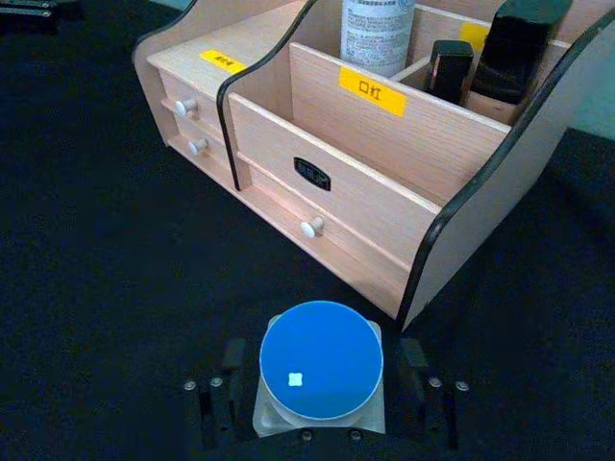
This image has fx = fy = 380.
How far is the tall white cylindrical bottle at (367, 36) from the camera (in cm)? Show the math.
Physical span ≈ 4.1 cm
Opposite edges: (342, 36), (409, 38)
Span in pixels = √((409 − 342)² + (38 − 36)²) = 67 px
Distance from the camera = focal length × physical span ÷ span in pixels = 380 × 4.1 ÷ 67 = 23.3 cm
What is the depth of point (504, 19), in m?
0.176
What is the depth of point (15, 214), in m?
0.309
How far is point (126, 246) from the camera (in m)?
0.284
